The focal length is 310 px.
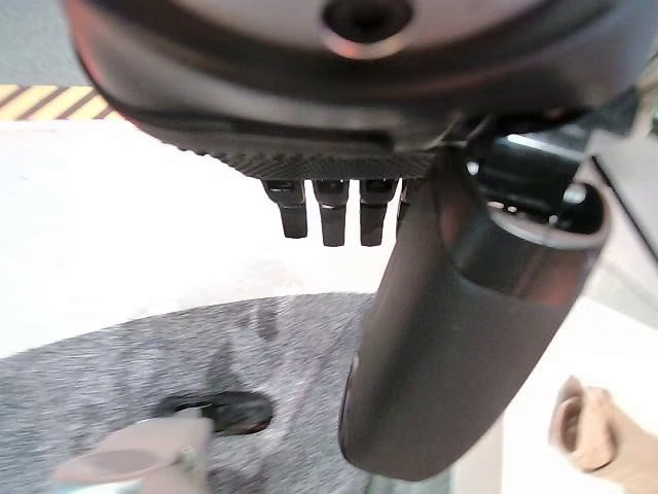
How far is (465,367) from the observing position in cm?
5.7

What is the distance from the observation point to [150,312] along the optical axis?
52.0 centimetres

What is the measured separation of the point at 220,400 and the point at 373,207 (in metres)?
0.480

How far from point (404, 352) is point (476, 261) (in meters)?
0.024

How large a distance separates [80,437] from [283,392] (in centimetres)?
29.0

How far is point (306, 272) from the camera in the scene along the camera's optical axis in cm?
64.7

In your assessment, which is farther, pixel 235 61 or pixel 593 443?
pixel 593 443

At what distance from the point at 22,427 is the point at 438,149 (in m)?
0.632

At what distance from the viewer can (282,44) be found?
0.044 metres

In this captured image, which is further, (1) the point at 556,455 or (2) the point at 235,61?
(1) the point at 556,455

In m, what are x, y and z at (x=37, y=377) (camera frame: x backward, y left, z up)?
(-0.437, 0.437, -0.166)

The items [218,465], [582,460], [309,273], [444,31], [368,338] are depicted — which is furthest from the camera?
[309,273]

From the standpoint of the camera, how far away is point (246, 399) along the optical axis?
52.1 cm

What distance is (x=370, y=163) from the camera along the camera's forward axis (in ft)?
0.249

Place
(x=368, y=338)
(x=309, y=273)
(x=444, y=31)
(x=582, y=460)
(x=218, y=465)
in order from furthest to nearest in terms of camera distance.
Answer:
(x=309, y=273) > (x=218, y=465) > (x=582, y=460) > (x=368, y=338) > (x=444, y=31)

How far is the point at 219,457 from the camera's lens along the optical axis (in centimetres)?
49.5

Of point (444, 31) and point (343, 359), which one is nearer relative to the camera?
point (444, 31)

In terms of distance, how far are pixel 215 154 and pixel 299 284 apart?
1.875 ft

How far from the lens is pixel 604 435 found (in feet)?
1.001

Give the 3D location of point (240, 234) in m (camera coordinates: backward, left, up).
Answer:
(-0.615, 0.207, 0.051)

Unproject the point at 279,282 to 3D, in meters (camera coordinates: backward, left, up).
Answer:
(-0.617, 0.131, -0.045)

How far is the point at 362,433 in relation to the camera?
7.8cm
